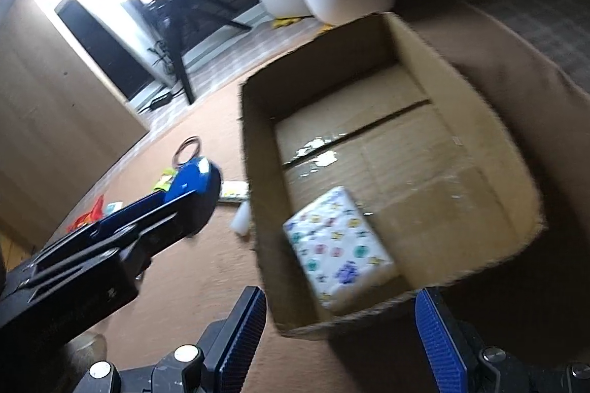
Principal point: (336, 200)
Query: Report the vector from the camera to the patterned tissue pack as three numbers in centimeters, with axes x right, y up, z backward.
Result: (-0.1, -2.4, -20.7)
